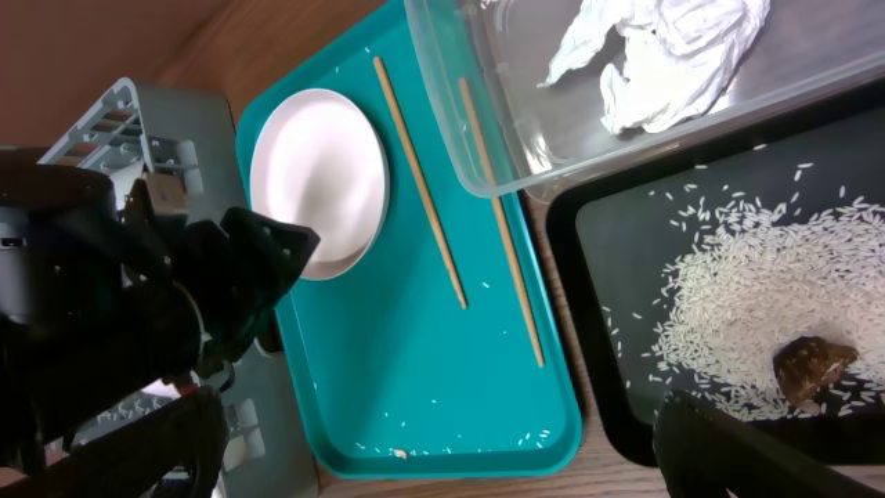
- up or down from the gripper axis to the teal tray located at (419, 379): Down.
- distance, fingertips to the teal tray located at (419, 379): 33 centimeters.
